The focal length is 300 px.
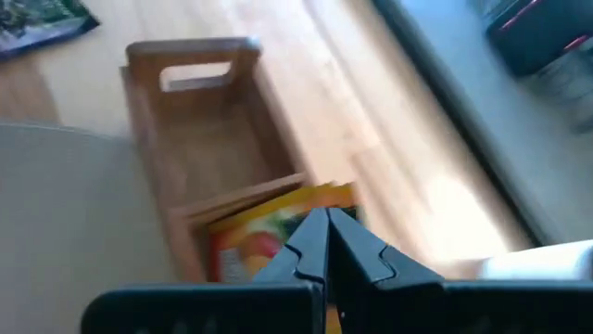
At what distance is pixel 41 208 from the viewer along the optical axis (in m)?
0.15

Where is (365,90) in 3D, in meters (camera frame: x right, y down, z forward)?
(0.061, -0.074, 0.289)

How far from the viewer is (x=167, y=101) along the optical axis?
18.8 centimetres

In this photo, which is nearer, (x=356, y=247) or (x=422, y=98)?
(x=356, y=247)

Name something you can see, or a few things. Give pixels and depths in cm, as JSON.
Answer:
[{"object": "wooden box", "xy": [199, 138], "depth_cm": 19.9}, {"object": "orange sachet", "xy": [270, 226], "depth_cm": 14.8}]

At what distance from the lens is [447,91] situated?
1.031 feet

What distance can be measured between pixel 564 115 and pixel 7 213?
2945mm

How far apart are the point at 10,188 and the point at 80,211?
3.4cm

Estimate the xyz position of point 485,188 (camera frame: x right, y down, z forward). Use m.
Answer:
(0.183, 0.021, 0.297)

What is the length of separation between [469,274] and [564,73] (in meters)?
2.78

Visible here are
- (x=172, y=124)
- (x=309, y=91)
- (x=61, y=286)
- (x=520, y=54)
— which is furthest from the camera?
(x=520, y=54)

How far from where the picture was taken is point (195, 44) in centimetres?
15.4

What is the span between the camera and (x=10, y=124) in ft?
0.54

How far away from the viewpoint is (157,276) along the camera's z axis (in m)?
0.16

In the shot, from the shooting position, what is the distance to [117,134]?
0.18m

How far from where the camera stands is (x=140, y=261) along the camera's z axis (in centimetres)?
16.3

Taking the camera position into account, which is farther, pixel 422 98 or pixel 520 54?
pixel 520 54

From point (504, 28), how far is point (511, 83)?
410mm
